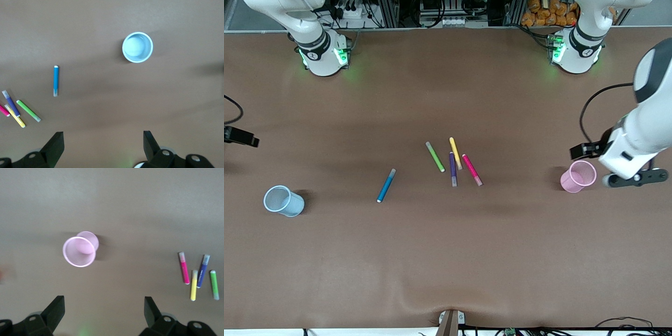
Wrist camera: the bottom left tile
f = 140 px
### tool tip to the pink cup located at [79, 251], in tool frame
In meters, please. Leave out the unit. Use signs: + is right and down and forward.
-0.108, -0.042, 0.312

